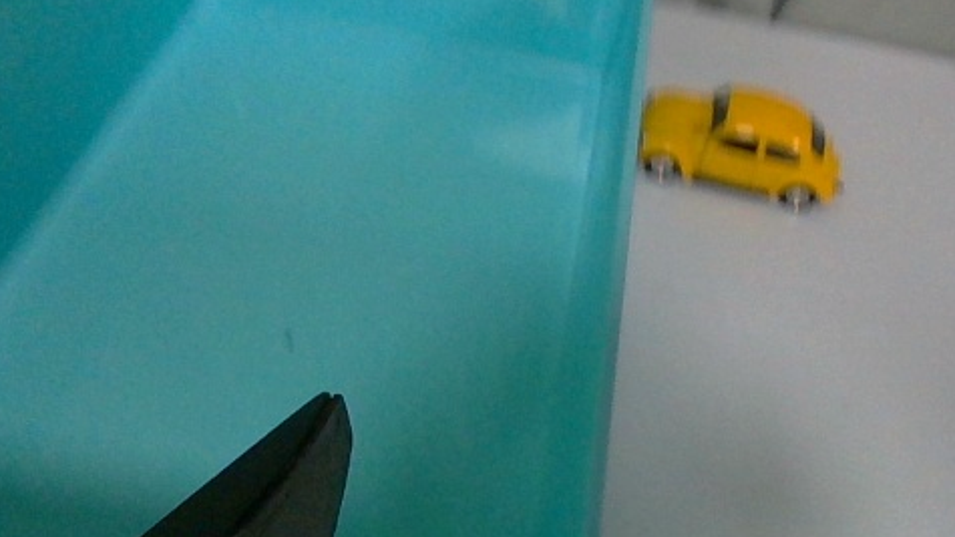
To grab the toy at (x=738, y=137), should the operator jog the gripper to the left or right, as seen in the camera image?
right
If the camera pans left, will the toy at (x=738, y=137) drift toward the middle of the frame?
no
